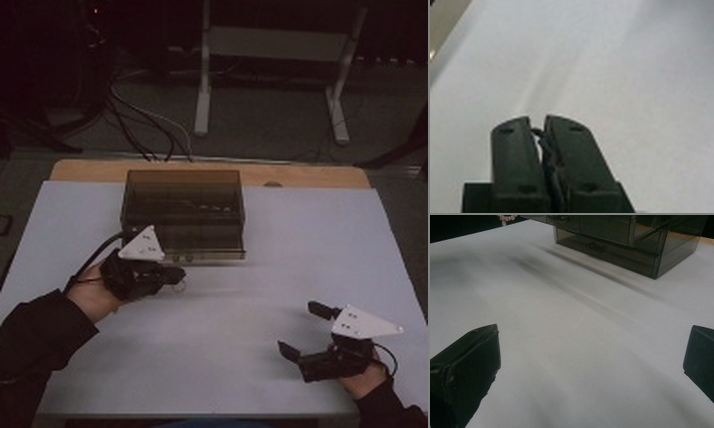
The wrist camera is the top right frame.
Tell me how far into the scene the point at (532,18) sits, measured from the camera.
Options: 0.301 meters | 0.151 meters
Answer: 0.301 meters
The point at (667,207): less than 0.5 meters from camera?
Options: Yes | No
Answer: Yes
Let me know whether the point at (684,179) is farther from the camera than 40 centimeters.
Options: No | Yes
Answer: No
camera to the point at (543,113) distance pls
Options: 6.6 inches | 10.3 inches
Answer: 10.3 inches
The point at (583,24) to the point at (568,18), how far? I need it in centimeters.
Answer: 1.0 centimeters
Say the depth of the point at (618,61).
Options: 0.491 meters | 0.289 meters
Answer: 0.289 meters
